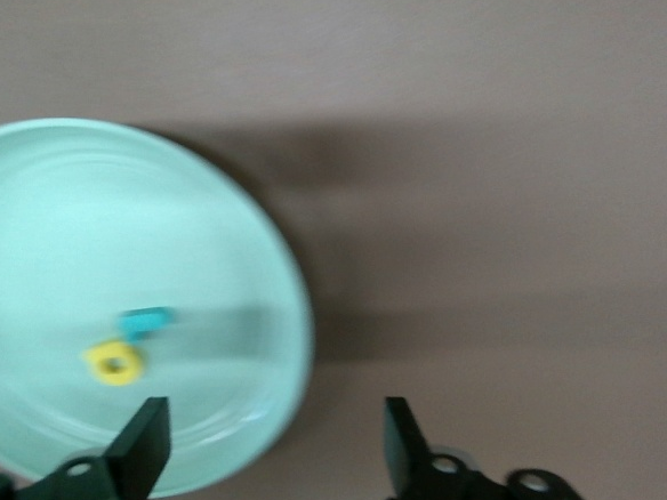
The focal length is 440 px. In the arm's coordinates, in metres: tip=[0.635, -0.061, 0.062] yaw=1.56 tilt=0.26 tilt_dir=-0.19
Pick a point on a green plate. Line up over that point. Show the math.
Green plate: pixel (77, 223)
Going straight down, the gripper lands at: (287, 344)
Error right in the picture ~ -0.099 m
Error up in the picture ~ 0.056 m
Picture right, in the arm's axes = (cos(yaw), sin(yaw)) = (cos(1.56), sin(1.56)) = (0.011, 1.000)
Picture up, in the arm's axes = (-sin(yaw), cos(yaw)) = (-1.000, 0.011)
Move = error right * picture right + error up * picture up = -0.099 * (0.011, 1.000) + 0.056 * (-1.000, 0.011) = (-0.057, -0.098) m
Target = tip + move = (0.635, -0.061) + (-0.057, -0.098) = (0.578, -0.159) m
Length of the move = sqrt((-0.057)**2 + (-0.098)**2) = 0.113 m
Lined up to begin with (within 0.02 m)? 0.113 >= 0.02, so no
